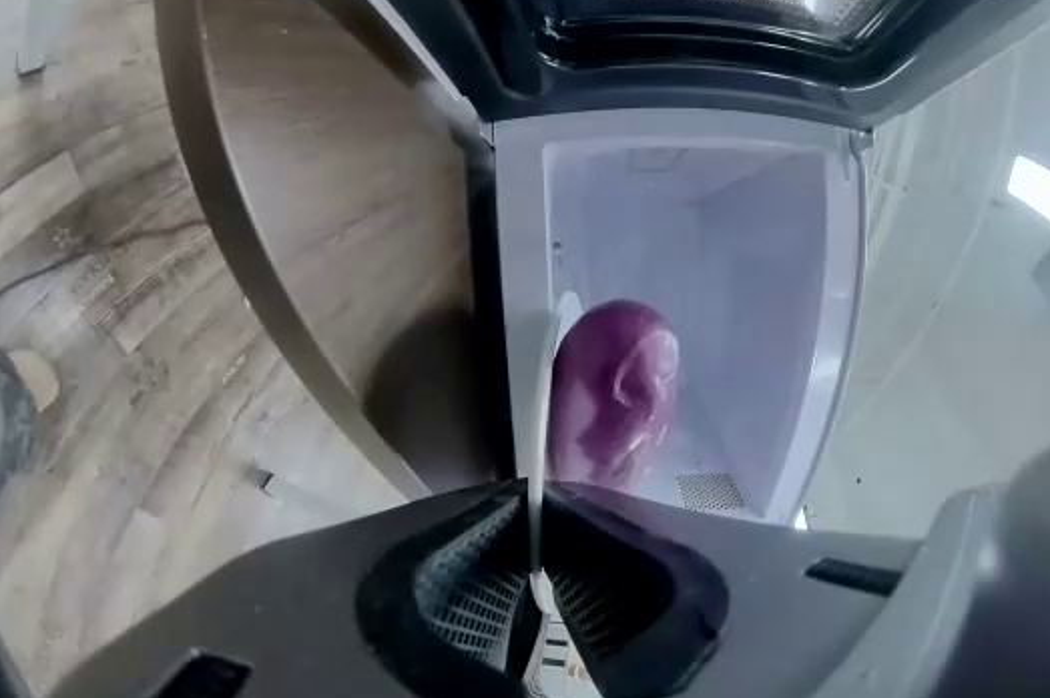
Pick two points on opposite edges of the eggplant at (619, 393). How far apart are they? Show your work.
Physical span ~ 5.1 cm
Endpoints: (553, 384), (670, 400)
Span in pixels = sqrt((670 - 553)**2 + (400 - 384)**2) = 118 px
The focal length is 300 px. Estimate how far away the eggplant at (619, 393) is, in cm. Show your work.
Distance = focal length * physical span / span in pixels = 300 * 5.1 / 118 = 13.0 cm
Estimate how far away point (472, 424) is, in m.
0.188
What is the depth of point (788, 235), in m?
0.184
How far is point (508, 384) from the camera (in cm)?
20.4
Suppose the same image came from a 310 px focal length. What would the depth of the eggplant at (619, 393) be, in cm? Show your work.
Distance = focal length * physical span / span in pixels = 310 * 5.1 / 118 = 13.4 cm
